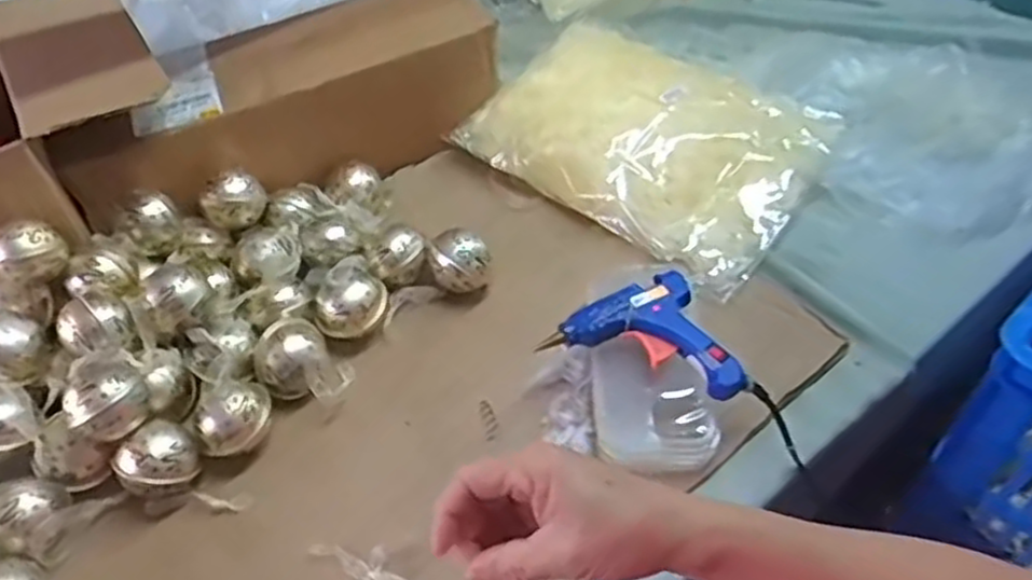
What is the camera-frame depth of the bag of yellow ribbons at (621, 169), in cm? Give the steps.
Edge pixels: (527, 68), (789, 221)
Real size across the line of sight ≈ 27.6 cm
Size in the image = √((789 − 527)² + (221 − 68)²) = 303 px
Focal length ≈ 800 px
Distance from the camera = focal length × real size / size in the image = 800 × 27.6 / 303 = 72.9 cm
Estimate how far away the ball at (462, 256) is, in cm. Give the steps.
Edge pixels: (458, 227), (458, 294)
Real size across the line of sight ≈ 5.6 cm
Size in the image = 294 − 227 = 67 px
Distance from the camera = focal length × real size / size in the image = 800 × 5.6 / 67 = 66.9 cm
